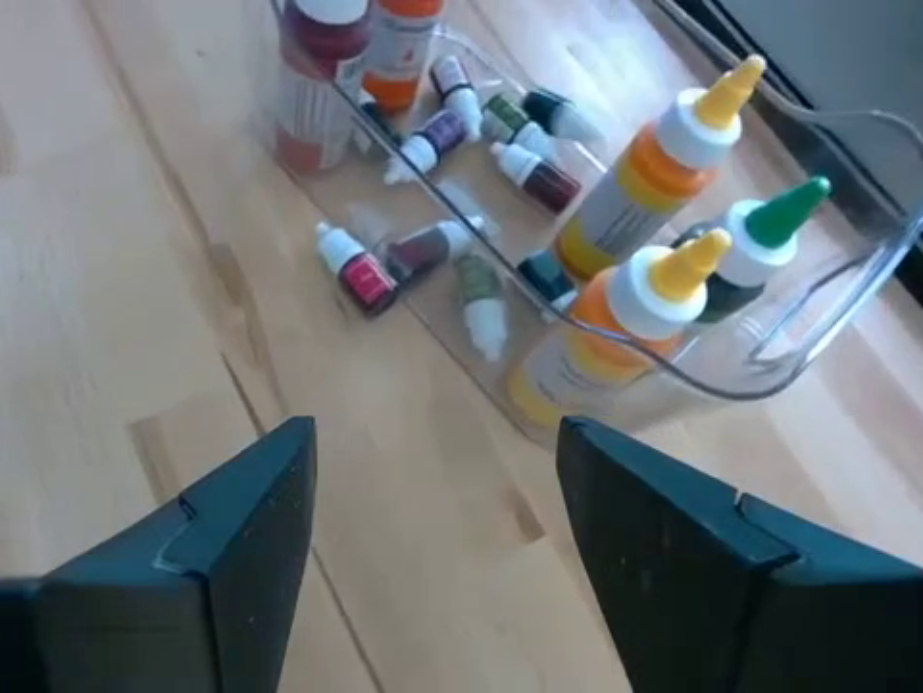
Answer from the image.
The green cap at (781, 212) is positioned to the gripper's right.
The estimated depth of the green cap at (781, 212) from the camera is 7.8 inches.
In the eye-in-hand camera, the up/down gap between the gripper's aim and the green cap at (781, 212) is 1.0 inches up.
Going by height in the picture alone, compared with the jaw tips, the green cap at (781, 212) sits higher.
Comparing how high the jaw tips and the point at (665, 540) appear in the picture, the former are higher.
